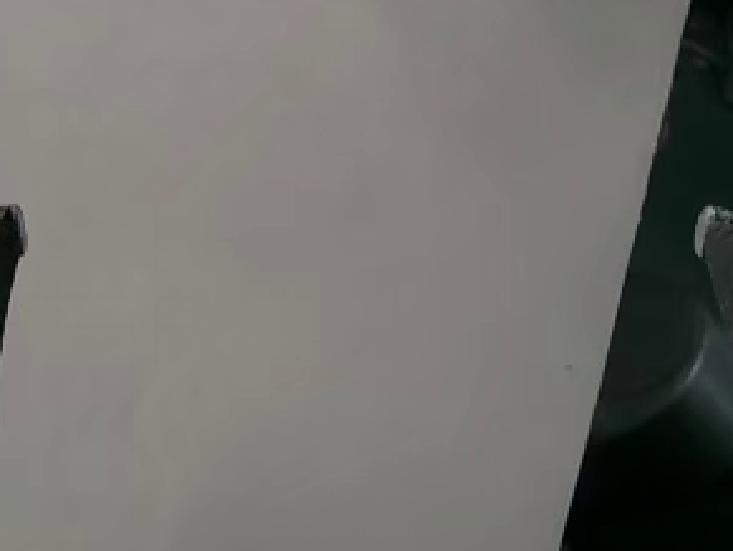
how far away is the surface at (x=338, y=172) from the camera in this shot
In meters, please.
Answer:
It's 0.187 meters away.
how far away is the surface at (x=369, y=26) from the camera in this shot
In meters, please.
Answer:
It's 0.208 meters away.
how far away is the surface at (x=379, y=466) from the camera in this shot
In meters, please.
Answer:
It's 0.162 meters away.
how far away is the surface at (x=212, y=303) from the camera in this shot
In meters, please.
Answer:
It's 0.159 meters away.
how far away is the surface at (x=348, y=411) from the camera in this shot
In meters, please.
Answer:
It's 0.163 meters away.
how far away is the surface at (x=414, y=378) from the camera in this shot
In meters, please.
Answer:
It's 0.174 meters away.
